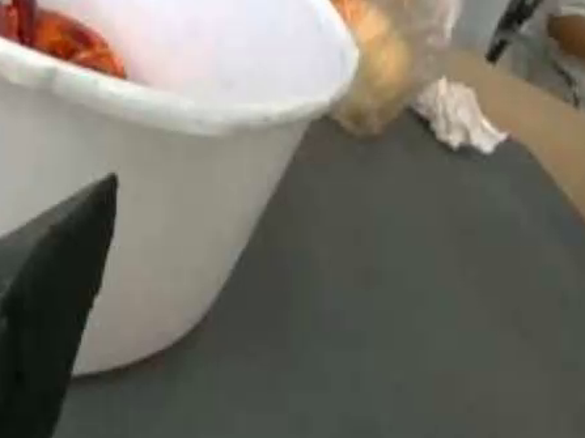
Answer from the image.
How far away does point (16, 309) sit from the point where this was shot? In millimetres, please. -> The camera is 92 millimetres from point (16, 309).
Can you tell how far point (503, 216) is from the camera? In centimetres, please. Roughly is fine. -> It's about 48 centimetres away.
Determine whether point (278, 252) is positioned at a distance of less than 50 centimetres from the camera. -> yes
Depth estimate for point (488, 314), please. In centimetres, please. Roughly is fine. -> Looks like 37 centimetres.
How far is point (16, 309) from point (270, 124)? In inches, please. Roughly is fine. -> 4 inches
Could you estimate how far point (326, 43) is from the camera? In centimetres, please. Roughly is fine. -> 25 centimetres from the camera.
